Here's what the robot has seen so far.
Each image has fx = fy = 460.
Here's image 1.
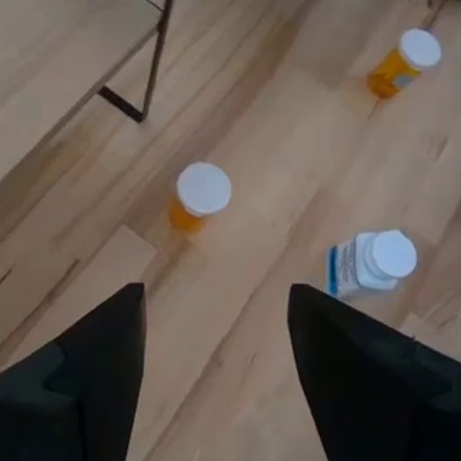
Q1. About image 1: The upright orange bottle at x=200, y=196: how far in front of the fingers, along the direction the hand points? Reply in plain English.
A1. Along where the gripper points, the separation between its tips and the upright orange bottle at x=200, y=196 is 27 centimetres.

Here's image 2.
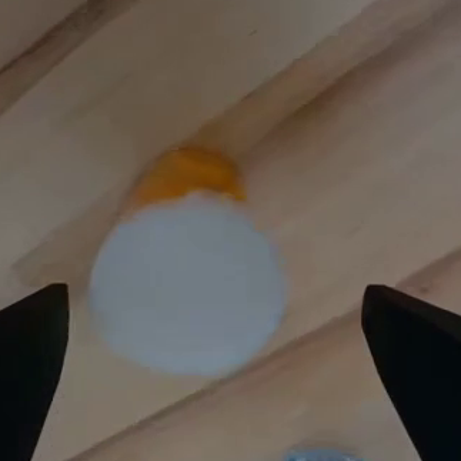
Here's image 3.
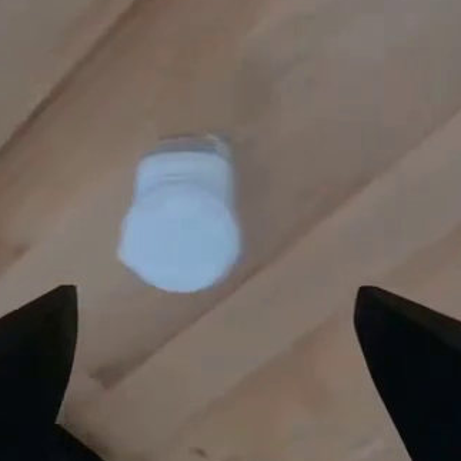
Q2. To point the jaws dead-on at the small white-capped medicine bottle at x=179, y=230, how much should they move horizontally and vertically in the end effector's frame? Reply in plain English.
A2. Centering the claw on the small white-capped medicine bottle at x=179, y=230 means moving it 1 centimetre left and 0 centimetres up.

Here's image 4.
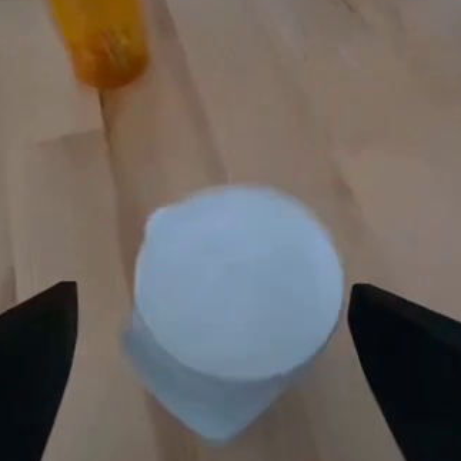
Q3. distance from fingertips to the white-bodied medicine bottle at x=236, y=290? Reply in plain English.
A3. The gap between the jaw tips and the white-bodied medicine bottle at x=236, y=290 is about 3 centimetres.

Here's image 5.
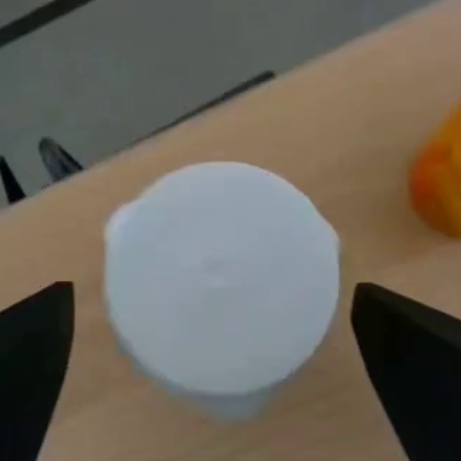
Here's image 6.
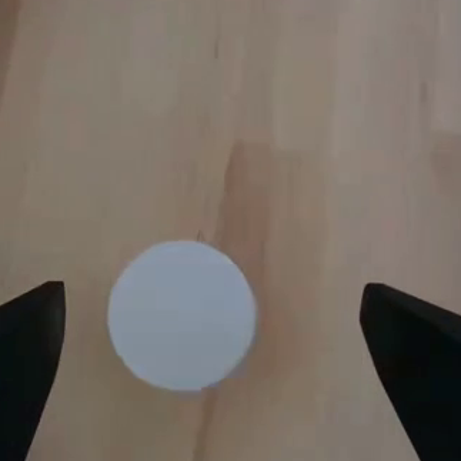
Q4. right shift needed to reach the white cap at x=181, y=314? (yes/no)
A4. No.

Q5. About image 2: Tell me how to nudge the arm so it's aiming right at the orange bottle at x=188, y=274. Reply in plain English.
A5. In the wrist camera view, aligning the jaws with the orange bottle at x=188, y=274 takes a move of 1 centimetre left and 1 centimetre up.

